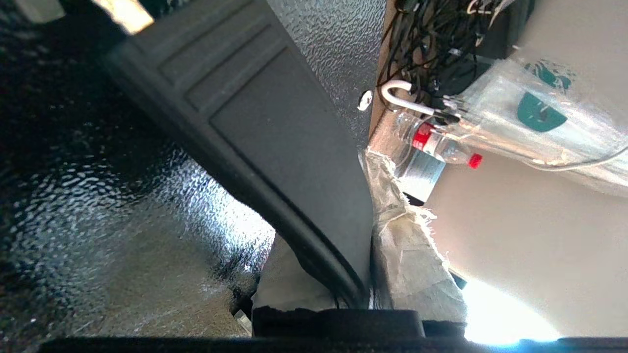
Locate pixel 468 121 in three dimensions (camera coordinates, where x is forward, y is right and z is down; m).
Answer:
(0.537, 0.266, -0.096)

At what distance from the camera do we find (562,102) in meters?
0.492

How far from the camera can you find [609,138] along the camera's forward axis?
0.477m

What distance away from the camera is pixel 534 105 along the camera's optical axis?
503 millimetres

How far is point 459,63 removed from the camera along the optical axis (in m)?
0.684

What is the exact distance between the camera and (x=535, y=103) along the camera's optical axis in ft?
1.646

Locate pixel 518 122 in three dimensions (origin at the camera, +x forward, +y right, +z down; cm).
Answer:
(51.2, 33.8, -9.1)

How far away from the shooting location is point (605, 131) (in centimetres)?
47.7

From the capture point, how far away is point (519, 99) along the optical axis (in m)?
0.506

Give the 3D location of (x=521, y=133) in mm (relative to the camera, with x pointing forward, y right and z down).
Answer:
(516, 345, -73)

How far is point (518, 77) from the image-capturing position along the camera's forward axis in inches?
19.84

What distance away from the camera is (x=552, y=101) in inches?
19.43
